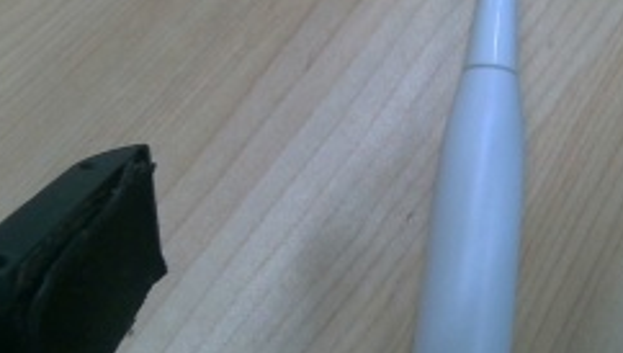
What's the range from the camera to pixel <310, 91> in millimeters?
181 mm
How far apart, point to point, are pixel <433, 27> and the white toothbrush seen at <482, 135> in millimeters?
44 mm
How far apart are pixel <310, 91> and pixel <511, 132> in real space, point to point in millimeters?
64 mm
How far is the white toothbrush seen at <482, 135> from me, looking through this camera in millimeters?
155 mm
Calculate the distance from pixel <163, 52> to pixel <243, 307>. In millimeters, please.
89 mm
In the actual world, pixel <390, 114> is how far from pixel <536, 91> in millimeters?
46 mm
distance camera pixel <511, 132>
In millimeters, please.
156 mm
